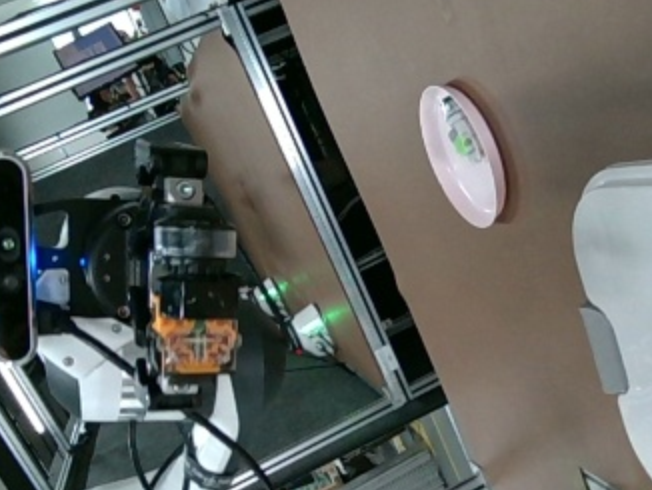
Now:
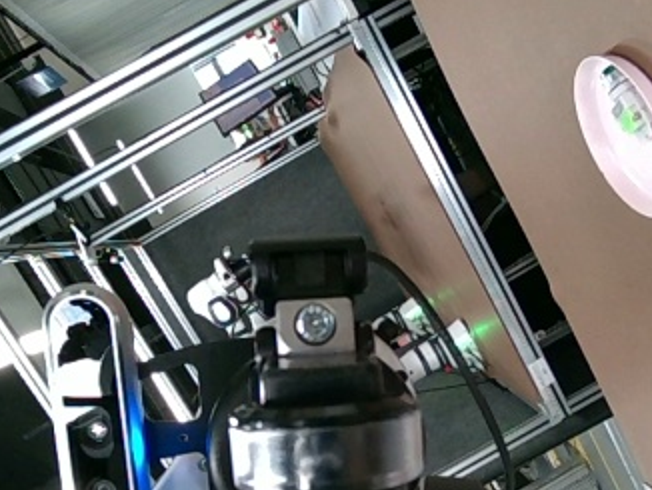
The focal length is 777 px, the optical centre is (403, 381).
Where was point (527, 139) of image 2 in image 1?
[379, 144]
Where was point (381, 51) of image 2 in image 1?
[248, 38]
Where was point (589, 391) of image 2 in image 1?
[428, 378]
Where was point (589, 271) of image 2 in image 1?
[429, 268]
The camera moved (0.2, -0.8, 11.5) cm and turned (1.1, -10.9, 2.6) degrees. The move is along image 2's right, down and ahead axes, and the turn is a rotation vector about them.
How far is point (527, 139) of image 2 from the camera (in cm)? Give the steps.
Same point in image 1: (379, 144)
Lens distortion: small
Corrected for the turn = (379, 144) rotated by (-1.1, 10.9, -2.6) degrees = (517, 156)
Parallax in y = 156 - 139 = 17 px
Pixels from centre = 156 - 381 = -225 px
Depth = (focal length * move down - pixels from centre * move ahead) / parallax = (777 * (-0.8) - (-225) * 11.5) / 17 = (-621.6 - (-2587.5)) / 17 = 1965.9 / 17 = 115.6 cm
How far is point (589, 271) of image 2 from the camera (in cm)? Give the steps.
Same point in image 1: (429, 268)
Lens distortion: small
Corrected for the turn = (429, 268) rotated by (-1.1, 10.9, -2.6) degrees = (574, 276)
Parallax in x = 574 - 589 = -15 px
Pixels from centre = 574 - 403 = 171 px
Depth = (focal length * move right - pixels from centre * move ahead) / parallax = (777 * 0.2 - 171 * 11.5) / (-15) = (155.4 - 1966.5) / (-15) = -1811.1 / (-15) = 120.7 cm
